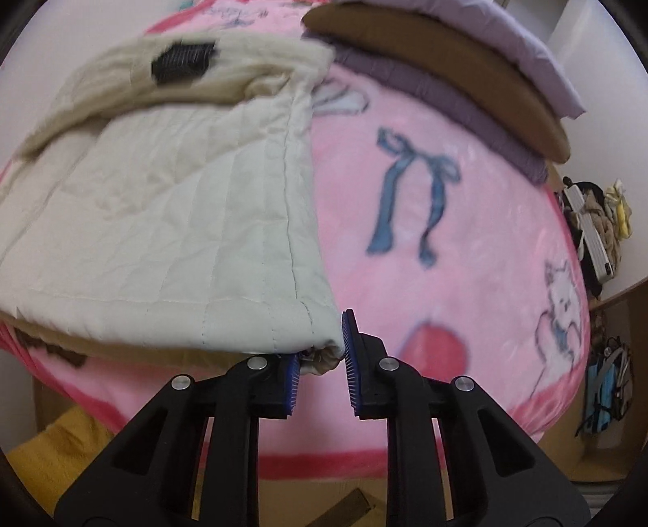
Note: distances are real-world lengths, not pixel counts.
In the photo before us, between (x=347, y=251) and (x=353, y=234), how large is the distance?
0.017 metres

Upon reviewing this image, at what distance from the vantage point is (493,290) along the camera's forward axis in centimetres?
21.6

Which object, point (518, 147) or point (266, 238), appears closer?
point (266, 238)

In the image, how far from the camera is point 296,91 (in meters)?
0.225

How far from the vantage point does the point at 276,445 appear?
0.462 ft

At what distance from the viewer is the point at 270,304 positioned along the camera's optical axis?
8.8 centimetres

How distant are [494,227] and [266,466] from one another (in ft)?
1.098

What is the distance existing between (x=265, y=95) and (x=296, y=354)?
259 mm

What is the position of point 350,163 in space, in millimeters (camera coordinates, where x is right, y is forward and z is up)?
(27, 243, 103)

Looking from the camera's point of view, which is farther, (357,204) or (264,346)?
(357,204)

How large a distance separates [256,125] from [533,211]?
40.4cm

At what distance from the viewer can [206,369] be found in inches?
5.36

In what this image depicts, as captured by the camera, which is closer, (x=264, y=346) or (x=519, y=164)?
(x=264, y=346)

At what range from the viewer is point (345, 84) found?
32.6cm

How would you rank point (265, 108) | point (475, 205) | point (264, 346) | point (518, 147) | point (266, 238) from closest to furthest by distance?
point (264, 346), point (266, 238), point (265, 108), point (475, 205), point (518, 147)

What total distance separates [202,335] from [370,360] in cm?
5.9

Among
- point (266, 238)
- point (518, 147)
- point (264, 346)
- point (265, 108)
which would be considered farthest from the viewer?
point (518, 147)

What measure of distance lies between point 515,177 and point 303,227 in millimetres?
404

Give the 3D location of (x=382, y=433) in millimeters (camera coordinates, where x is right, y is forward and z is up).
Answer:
(45, 153, -130)

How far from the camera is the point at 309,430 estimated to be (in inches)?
5.88

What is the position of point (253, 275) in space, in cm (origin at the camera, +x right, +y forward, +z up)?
(-2.8, 9.8, -0.5)

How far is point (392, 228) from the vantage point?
22.1cm

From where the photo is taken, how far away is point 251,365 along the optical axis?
0.073m
